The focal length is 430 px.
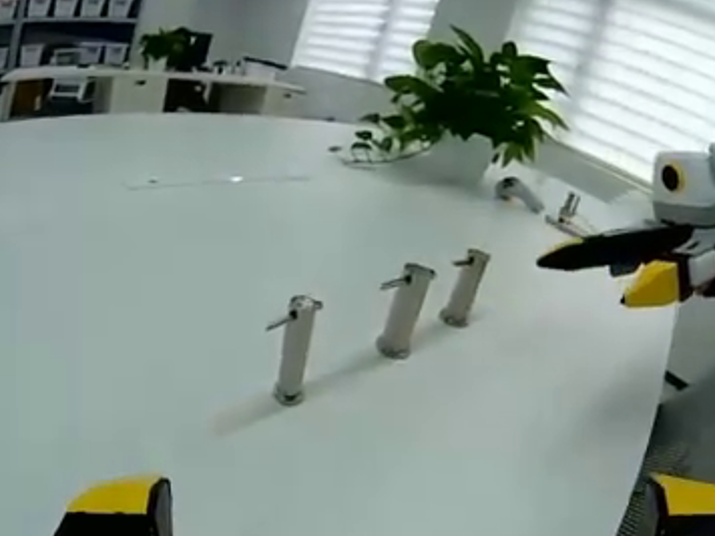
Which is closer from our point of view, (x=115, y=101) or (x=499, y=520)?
(x=499, y=520)

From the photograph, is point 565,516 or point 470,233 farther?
point 470,233

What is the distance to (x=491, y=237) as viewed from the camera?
0.622 m

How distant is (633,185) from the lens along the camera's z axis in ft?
6.481

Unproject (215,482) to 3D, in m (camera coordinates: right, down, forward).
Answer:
(-0.067, 0.096, 0.169)

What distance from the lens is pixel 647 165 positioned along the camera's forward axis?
1.929 m

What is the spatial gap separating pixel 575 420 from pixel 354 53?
3.792 meters

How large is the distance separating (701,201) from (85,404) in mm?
436

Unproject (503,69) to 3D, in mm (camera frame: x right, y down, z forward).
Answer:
(319, -460, 855)

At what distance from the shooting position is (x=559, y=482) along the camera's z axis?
0.208 meters

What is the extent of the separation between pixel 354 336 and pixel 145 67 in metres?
3.445

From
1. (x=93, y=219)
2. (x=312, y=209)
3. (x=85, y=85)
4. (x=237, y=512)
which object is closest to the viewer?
(x=237, y=512)

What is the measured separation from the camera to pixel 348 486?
0.609 feet

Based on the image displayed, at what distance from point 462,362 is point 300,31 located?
14.898 feet

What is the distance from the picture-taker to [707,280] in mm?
252

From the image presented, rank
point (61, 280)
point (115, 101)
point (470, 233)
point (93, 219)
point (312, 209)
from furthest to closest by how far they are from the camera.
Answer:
point (115, 101)
point (470, 233)
point (312, 209)
point (93, 219)
point (61, 280)

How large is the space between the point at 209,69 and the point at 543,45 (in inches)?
108.53

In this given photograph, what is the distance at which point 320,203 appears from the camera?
0.563 metres

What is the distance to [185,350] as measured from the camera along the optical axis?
0.805ft

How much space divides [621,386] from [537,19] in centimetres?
275.2

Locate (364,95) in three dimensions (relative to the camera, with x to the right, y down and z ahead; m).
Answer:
(0.036, -1.465, 3.405)

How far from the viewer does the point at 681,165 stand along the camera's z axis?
0.263m

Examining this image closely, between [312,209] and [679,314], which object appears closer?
[312,209]
